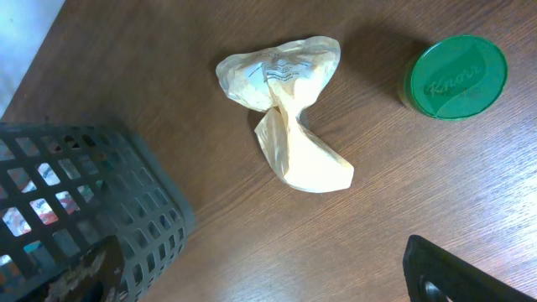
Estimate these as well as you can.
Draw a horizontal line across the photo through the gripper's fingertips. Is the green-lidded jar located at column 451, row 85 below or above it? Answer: Above.
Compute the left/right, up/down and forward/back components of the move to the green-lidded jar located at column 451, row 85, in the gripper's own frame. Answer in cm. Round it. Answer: Right 15 cm, up 3 cm, forward 15 cm.
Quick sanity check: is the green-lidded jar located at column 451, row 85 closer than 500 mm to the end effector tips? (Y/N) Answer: Y.
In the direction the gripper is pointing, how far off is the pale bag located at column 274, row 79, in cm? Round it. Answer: 20 cm.
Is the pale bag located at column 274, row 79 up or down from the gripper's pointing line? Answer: Up.
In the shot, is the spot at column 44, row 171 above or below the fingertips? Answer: Above.
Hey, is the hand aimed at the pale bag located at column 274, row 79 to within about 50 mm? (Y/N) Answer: Y.
